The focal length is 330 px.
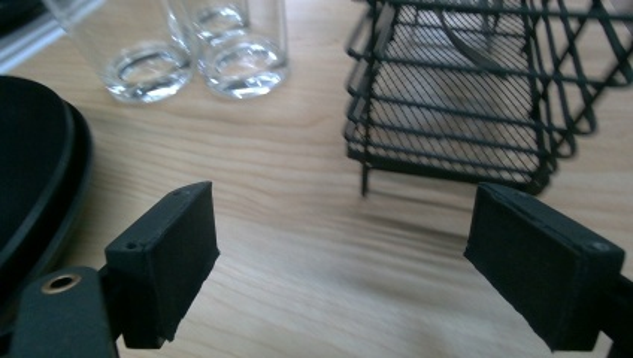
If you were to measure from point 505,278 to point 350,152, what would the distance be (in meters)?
0.081

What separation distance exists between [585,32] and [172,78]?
1.011 ft

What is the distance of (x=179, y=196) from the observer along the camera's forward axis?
0.080 m

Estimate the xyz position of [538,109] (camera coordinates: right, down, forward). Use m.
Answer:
(0.124, -0.038, 0.179)

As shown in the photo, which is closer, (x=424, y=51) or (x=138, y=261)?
(x=138, y=261)

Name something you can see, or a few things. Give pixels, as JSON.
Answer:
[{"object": "wire cutlery basket", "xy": [454, 90]}, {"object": "glasses", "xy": [148, 67]}]

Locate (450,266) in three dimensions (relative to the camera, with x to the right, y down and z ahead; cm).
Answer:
(5.7, 3.7, 13.8)

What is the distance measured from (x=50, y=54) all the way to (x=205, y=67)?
0.183 m

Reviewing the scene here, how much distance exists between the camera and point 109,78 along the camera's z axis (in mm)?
219

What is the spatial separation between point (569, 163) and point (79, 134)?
9.79 inches

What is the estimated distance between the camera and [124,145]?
8.00 inches

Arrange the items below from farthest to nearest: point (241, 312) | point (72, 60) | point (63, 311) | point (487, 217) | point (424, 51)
point (72, 60)
point (424, 51)
point (241, 312)
point (487, 217)
point (63, 311)

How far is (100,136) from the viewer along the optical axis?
8.30 inches

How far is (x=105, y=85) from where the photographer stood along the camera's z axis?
0.230 meters

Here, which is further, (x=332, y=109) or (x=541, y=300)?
(x=332, y=109)

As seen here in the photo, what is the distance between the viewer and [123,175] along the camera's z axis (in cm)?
18.7

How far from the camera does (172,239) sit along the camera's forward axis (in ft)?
0.224

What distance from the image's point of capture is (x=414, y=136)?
7.32 inches
